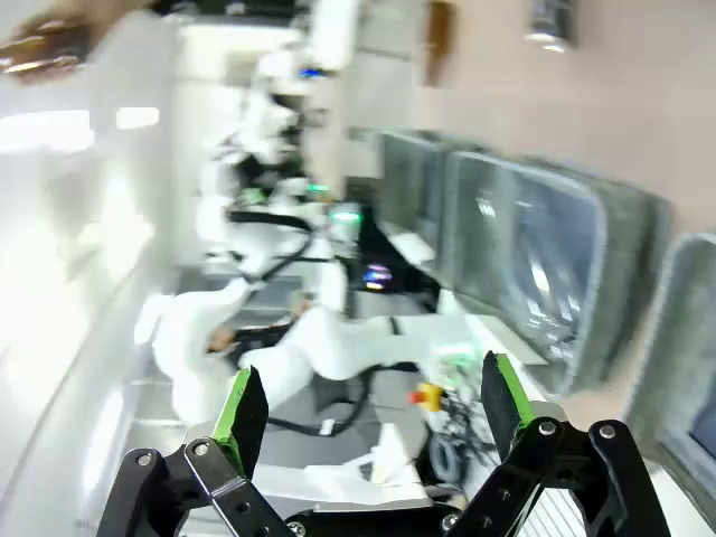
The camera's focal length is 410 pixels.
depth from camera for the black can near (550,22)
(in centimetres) 39.7
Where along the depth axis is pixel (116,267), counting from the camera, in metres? 3.193
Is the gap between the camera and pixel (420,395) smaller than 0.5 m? Nope.
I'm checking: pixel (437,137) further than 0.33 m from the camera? Yep.
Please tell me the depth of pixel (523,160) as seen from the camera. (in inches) 21.9
